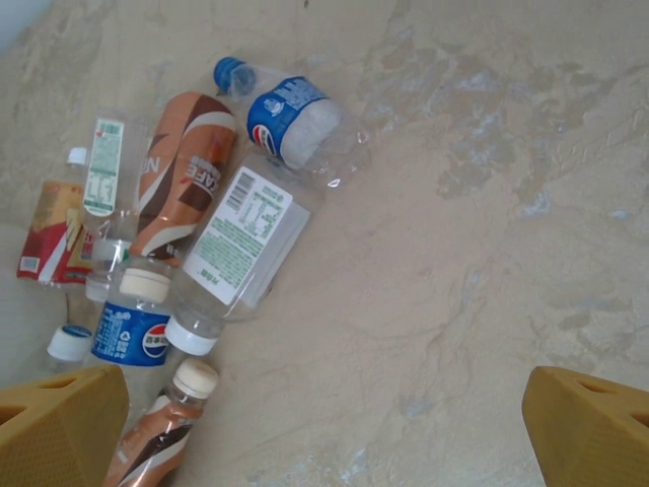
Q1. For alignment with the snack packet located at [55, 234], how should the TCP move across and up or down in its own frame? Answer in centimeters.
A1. The alignment correction needed for the snack packet located at [55, 234] in the end effector's frame is 23.3 cm to the left and 7.6 cm down.

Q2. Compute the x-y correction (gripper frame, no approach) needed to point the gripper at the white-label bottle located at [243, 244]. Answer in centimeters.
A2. The gripper should go 6.0 cm to the left and 6.1 cm down.

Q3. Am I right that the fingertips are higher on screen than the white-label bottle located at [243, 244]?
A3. No.

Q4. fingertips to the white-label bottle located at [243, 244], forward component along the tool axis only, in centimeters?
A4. About 19.2 cm, forward only.

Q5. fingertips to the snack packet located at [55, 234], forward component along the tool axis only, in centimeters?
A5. About 23.4 cm, forward only.

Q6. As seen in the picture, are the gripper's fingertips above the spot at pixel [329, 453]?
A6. Yes.

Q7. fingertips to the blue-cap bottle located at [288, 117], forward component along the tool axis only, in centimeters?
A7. About 22.8 cm, forward only.

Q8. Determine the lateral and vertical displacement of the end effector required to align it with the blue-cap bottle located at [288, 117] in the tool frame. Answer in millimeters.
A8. In the gripper's own frame, pointing the fingers straight at the blue-cap bottle located at [288, 117] calls for a shift of 28 mm to the left and 23 mm up.

